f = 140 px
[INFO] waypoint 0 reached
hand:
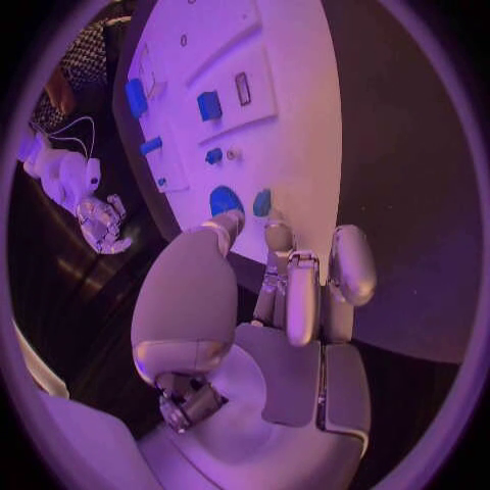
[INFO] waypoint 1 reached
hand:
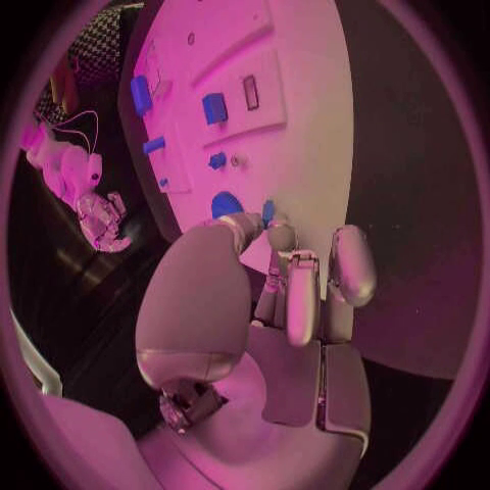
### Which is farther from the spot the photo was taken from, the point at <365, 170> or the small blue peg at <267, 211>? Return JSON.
{"estimate": "small blue peg at <267, 211>"}

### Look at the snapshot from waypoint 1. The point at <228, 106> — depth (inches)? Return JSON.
{"estimate_in": 4.2}

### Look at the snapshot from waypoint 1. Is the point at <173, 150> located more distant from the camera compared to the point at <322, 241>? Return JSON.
{"estimate": true}

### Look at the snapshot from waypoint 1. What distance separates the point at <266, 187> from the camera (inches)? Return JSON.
{"estimate_in": 5.6}

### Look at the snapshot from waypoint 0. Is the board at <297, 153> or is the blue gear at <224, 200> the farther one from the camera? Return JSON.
{"estimate": "blue gear"}

